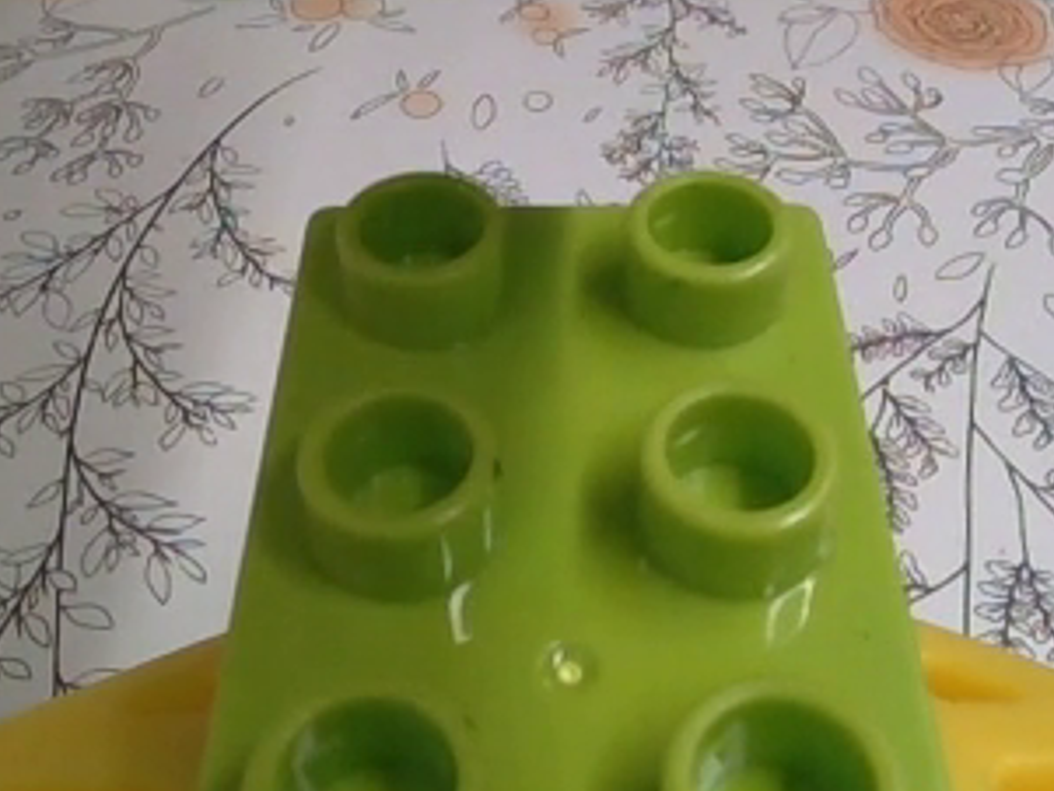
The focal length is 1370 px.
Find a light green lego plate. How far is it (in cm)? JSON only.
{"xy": [579, 754], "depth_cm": 5.6}
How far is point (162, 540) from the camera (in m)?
0.189
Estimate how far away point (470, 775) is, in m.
0.052
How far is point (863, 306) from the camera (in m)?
0.229
